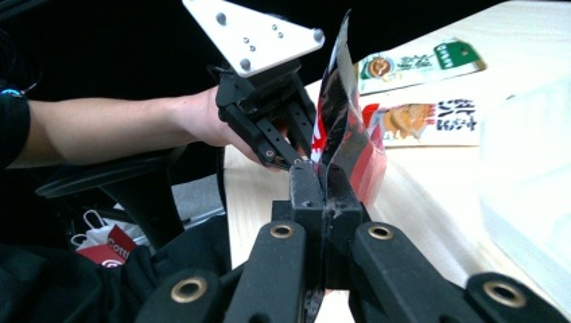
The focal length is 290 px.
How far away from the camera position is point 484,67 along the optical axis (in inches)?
15.62

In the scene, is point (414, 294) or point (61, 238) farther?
point (61, 238)

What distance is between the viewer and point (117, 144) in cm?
38.1

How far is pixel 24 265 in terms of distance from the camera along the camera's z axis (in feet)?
0.886

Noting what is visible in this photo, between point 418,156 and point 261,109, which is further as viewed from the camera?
point 418,156

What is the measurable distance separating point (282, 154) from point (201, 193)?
1.368 m

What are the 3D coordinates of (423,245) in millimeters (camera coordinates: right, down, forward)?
(108, 66, 228)

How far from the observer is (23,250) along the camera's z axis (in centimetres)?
29.2

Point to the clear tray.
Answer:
(532,167)

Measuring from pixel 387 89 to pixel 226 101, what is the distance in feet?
0.960

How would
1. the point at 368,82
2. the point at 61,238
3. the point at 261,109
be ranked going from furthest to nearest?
1. the point at 61,238
2. the point at 368,82
3. the point at 261,109

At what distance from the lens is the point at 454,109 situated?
1.050 feet

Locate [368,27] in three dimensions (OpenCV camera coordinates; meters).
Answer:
(0.265, -0.428, 0.932)

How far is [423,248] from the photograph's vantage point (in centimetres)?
22.6

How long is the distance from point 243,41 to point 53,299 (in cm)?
27.9

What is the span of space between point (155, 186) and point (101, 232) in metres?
0.795

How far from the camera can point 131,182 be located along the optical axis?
430 mm

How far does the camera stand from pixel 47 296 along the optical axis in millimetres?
260
